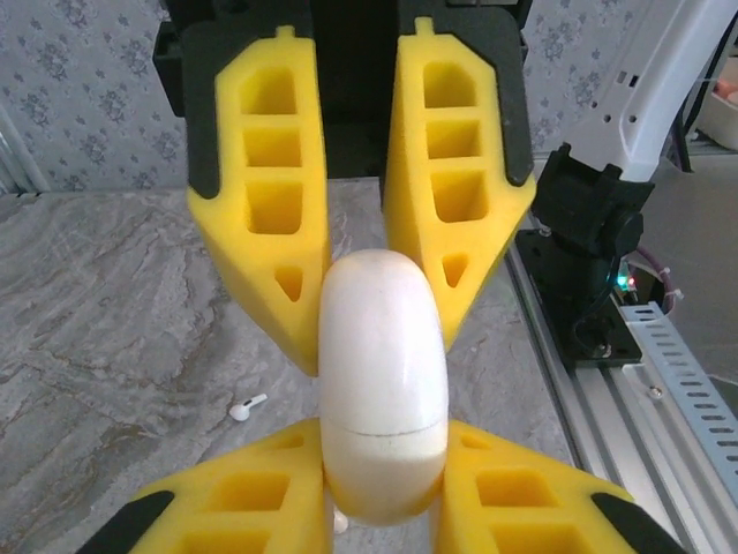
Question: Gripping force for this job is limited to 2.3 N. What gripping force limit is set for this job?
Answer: 2.3 N

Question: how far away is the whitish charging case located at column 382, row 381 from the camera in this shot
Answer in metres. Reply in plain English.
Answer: Somewhere near 0.063 m.

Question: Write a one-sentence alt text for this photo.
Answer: Yellow robot gripper fingers grasp a smooth white case over a grey marble-patterned table.

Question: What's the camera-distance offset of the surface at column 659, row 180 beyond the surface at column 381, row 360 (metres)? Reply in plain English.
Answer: 0.571 m more distance.

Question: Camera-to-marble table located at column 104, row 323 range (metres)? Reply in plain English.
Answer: I'd estimate 0.460 m.

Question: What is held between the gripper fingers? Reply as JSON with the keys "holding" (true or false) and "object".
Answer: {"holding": true, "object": "glossy white rounded case"}

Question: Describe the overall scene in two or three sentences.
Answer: Yellow gripper fingers hold a glossy, rounded white case above a grey marble-patterned surface. A white earbud lies on the surface to the left. On the right there is a white and black robot arm beside metal rails, and patterned wallpaper covers the wall behind.

